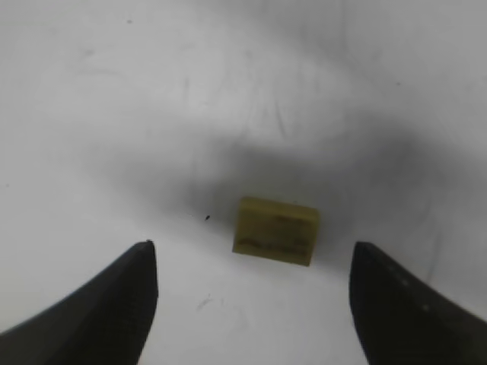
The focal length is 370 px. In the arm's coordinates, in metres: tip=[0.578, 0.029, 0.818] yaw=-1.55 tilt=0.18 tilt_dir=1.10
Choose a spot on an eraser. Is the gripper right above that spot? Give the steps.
Eraser: at (275, 230)
Spot straight below the gripper: (262, 240)
Offset right in the picture ≈ 0.005 m
Offset up in the picture ≈ 0.004 m
Picture right, in the arm's axes = (cos(yaw), sin(yaw)) = (cos(-1.55), sin(-1.55)) = (0.021, -1.000)
Picture up, in the arm's axes = (-sin(yaw), cos(yaw)) = (1.000, 0.021)
Move = offset right × picture right + offset up × picture up = 0.005 × (0.021, -1.000) + 0.004 × (1.000, 0.021) = (0.004, -0.005) m
Goal = tip + move = (0.578, 0.029) + (0.004, -0.005) = (0.582, 0.024) m
Length of the move = √(0.004² + (-0.005)²) = 0.006 m
Lined up (within 0.02 m)? 0.006 < 0.02, so yes
